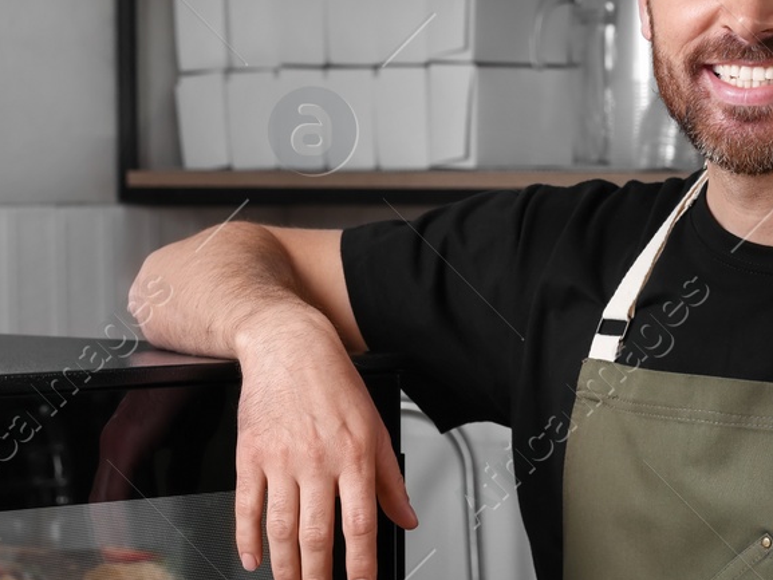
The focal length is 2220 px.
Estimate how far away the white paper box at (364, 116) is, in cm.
303.2
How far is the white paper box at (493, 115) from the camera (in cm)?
293.9
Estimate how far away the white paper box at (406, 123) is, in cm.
298.0
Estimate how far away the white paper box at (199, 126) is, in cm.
320.5
